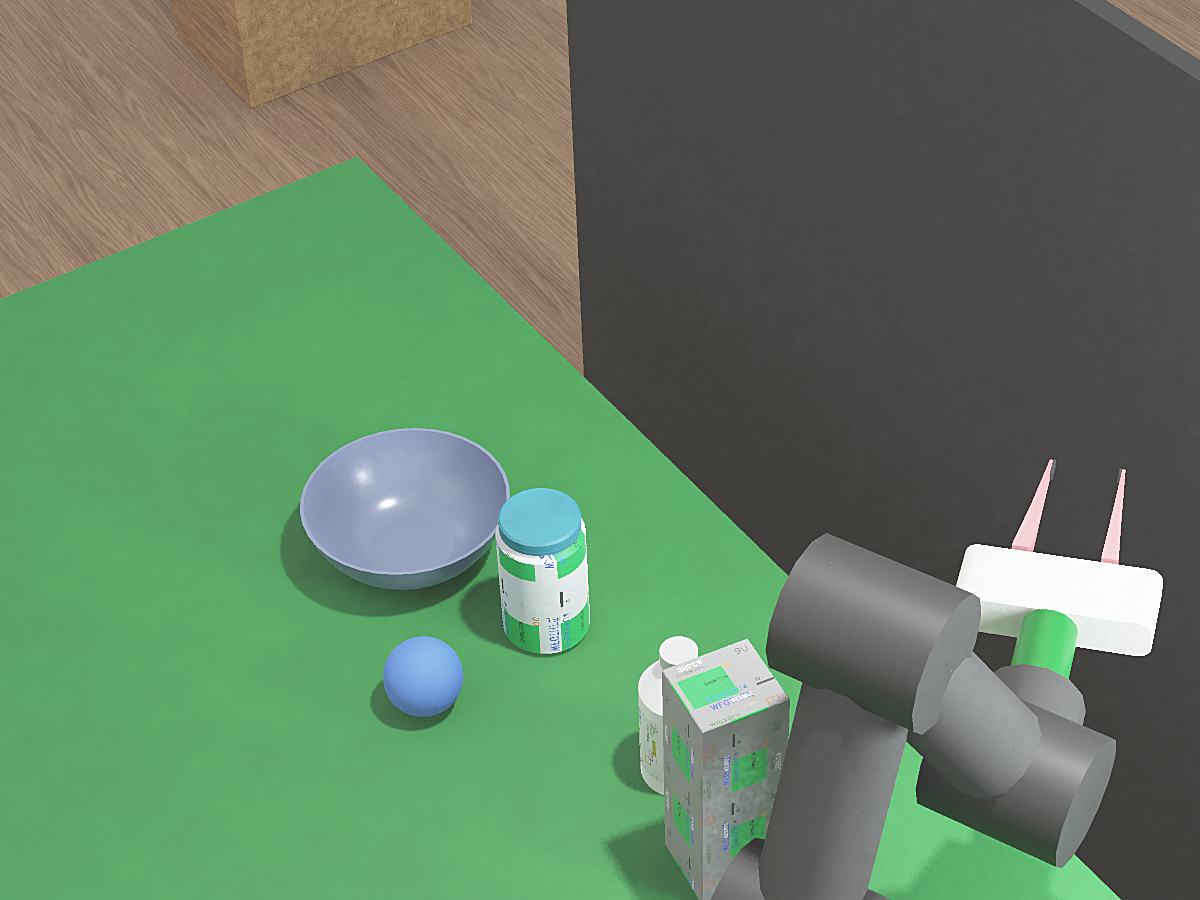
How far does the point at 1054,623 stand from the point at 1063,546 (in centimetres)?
46.4

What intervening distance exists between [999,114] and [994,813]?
0.663m

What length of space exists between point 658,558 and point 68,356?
649 millimetres

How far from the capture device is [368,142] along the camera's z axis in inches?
160.95

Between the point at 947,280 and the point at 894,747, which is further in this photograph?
the point at 947,280

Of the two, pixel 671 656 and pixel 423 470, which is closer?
pixel 671 656

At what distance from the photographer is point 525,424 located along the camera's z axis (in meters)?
2.256

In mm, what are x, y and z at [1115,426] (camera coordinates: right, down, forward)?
(451, -21, 2082)

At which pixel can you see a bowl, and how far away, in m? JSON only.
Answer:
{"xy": [404, 507], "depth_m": 2.169}

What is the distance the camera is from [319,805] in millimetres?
1928

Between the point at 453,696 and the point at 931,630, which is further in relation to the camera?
the point at 453,696

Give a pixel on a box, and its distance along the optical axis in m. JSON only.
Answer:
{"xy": [720, 758], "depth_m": 1.732}

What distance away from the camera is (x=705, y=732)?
1.704 meters

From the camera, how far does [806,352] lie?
2.500 metres

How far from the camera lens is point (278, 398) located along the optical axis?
2.295 meters

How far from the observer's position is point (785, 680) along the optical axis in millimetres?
2011

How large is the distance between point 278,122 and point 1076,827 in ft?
9.015

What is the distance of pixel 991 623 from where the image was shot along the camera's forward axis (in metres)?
1.821

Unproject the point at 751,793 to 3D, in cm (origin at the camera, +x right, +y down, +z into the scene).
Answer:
(11.3, 25.6, 177.6)
